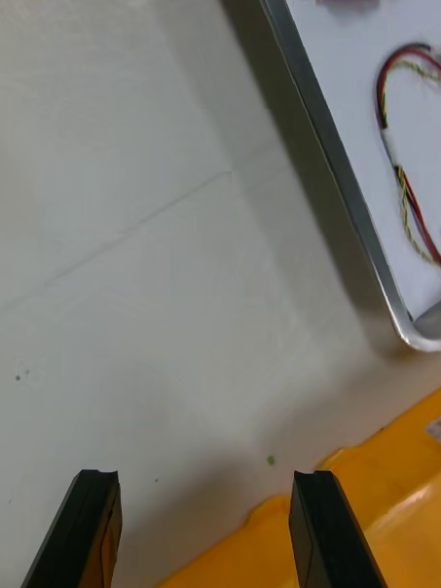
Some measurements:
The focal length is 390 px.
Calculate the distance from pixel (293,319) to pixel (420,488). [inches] Straight line: 5.0 in.
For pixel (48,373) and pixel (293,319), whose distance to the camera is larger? Pixel (293,319) is farther.
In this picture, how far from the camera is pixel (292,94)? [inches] 8.9 in.
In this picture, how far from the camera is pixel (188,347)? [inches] About 9.4 in.
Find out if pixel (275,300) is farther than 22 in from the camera no
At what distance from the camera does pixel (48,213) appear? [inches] It's 8.0 in away.
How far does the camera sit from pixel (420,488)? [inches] 9.3 in from the camera.
